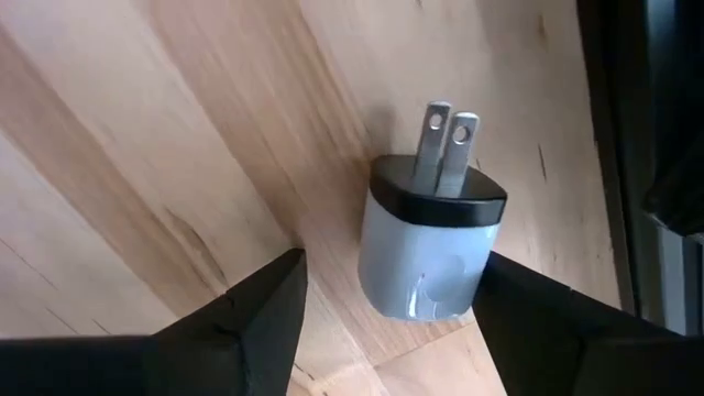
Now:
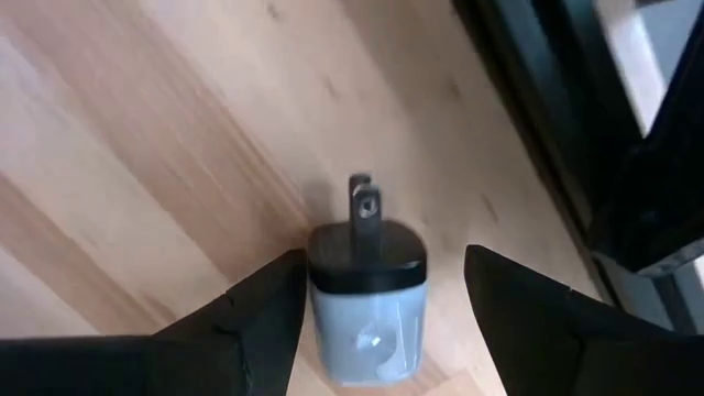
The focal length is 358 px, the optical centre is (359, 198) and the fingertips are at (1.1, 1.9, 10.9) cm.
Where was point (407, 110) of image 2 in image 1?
[490, 42]
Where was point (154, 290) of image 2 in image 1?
[179, 208]
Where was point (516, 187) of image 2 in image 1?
[575, 145]
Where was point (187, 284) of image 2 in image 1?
[218, 202]
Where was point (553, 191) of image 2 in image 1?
[609, 160]
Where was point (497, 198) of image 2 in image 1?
[551, 156]
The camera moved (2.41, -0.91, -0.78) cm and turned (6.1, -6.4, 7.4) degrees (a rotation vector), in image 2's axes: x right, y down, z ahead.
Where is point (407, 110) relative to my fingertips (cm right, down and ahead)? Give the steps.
In image 1: (490, 42)
Lens distortion: small
Corrected for the turn = (490, 42) rotated by (-6.1, 6.4, -7.4) degrees = (511, 62)
Parallax in x = 511 − 407 = 104 px
Pixels from centre = 511 − 359 = 152 px
Depth = (focal length × move right − pixels from centre × move ahead) ÷ parallax = (358 × 2.41 − 152 × (-0.78)) ÷ 104 = (862.78 − (-118.56)) ÷ 104 = 981.34 ÷ 104 = 9.4 cm
Right of the camera = (x − centre x) × depth ÷ focal length = (407 − 359) × 9.4 ÷ 358 = 1.3 cm
Down from the camera = (y − centre y) × depth ÷ focal length = (110 − 198) × 9.4 ÷ 358 = -2.3 cm
Offset = (right, down, depth) − fingertips = (1.3, -2.3, 9.4) − (1.1, 1.9, 10.9) = (0.2, -4.2, -1.5) cm
Between the fingers? no
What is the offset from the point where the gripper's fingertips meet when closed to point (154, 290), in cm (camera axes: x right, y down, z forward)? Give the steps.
In image 1: (179, 208)
Lens distortion: small
Corrected for the turn = (179, 208) rotated by (-6.1, 6.4, -7.4) degrees = (230, 265)
Parallax in x = 230 − 154 = 76 px
Pixels from centre = 230 − 359 = -129 px
Depth = (focal length × move right − pixels from centre × move ahead) ÷ parallax = (358 × 2.41 − (-129) × (-0.78)) ÷ 76 = (862.78 − 100.62) ÷ 76 = 762.16 ÷ 76 = 10.0 cm
Right of the camera = (x − centre x) × depth ÷ focal length = (154 − 359) × 10.0 ÷ 358 = -5.7 cm
Down from the camera = (y − centre y) × depth ÷ focal length = (290 − 198) × 10.0 ÷ 358 = 2.6 cm
Offset = (right, down, depth) − fingertips = (-5.7, 2.6, 10.0) − (1.1, 1.9, 10.9) = (-6.8, 0.7, -0.9) cm
Between the fingers? no
